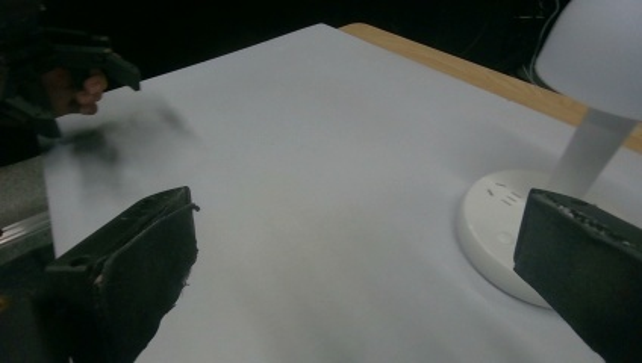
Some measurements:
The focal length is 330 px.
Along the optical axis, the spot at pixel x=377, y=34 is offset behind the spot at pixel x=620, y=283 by 0.578 metres.
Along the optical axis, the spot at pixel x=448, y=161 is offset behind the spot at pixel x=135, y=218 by 0.270 metres.
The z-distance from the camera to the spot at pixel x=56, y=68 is 0.333 metres.
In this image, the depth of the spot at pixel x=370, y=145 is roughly 0.366 metres.
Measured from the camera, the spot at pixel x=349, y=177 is 0.331 metres away.
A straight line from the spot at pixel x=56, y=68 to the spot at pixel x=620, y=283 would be 0.444 metres long.
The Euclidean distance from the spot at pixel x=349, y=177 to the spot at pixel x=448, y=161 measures 0.106 metres.
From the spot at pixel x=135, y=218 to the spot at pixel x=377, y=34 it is 0.659 metres.
